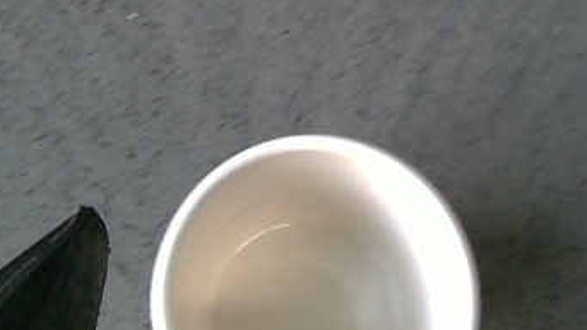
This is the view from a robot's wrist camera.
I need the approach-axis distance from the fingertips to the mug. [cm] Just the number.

11.9

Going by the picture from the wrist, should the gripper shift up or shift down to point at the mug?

down

